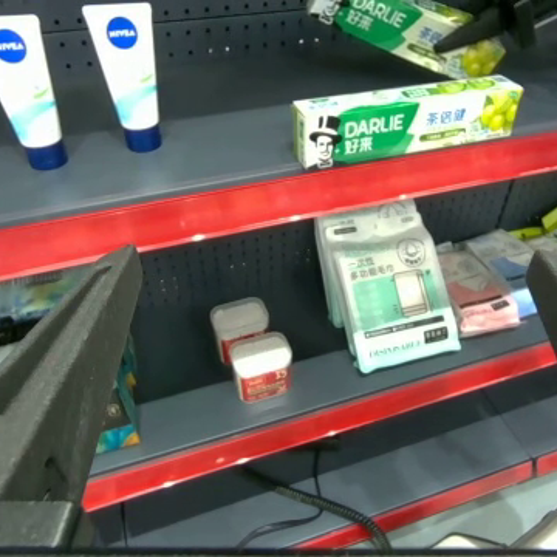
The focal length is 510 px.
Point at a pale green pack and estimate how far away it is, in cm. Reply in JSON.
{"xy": [386, 287], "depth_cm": 82.1}
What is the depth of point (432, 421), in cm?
118.7
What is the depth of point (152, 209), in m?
0.438
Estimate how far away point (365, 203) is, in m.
0.492
